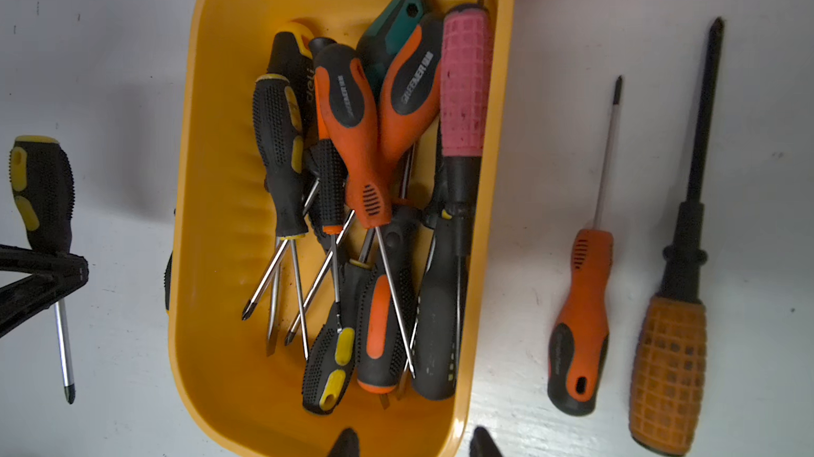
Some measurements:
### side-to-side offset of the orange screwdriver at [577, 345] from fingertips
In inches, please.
right by 3.0

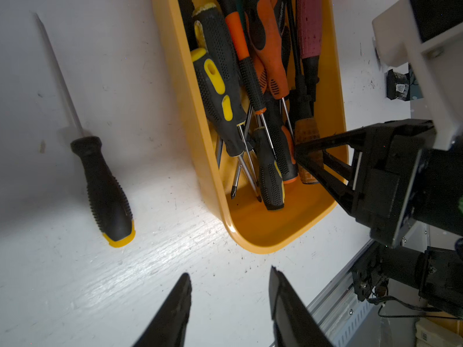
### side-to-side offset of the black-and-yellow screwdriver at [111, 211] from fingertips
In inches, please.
left by 3.2

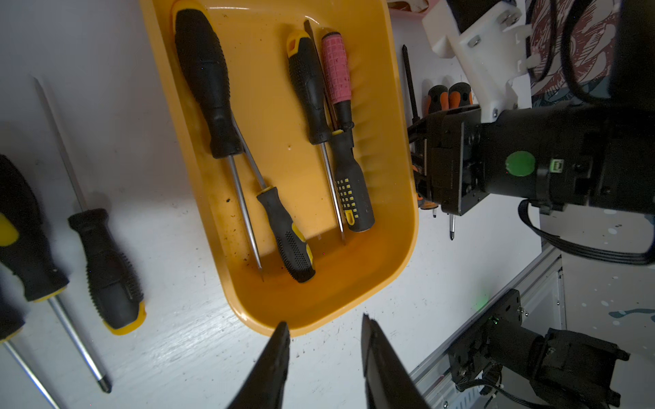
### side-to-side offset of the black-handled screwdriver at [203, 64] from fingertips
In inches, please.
left by 3.2

